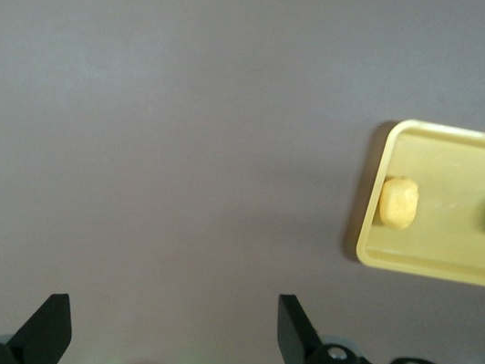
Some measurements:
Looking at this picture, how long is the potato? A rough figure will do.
Around 0.08 meters.

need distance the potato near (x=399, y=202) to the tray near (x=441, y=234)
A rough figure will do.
Around 0.13 meters.

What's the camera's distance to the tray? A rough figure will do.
Around 0.62 meters.

